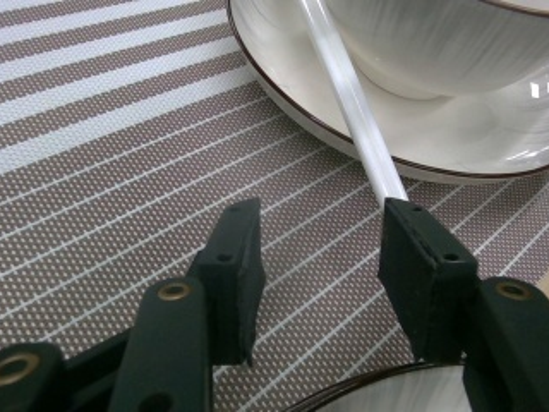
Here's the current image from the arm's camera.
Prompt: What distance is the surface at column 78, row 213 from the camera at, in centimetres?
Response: 13.4 cm.

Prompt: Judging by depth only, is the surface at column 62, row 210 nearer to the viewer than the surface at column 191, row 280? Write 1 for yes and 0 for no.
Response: 0

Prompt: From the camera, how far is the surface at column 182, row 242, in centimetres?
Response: 13.5 cm.

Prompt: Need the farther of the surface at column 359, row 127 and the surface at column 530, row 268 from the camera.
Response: The surface at column 530, row 268.

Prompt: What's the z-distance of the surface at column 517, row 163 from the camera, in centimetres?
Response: 15.1 cm.

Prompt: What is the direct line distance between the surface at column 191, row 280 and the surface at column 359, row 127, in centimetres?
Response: 7.5 cm.

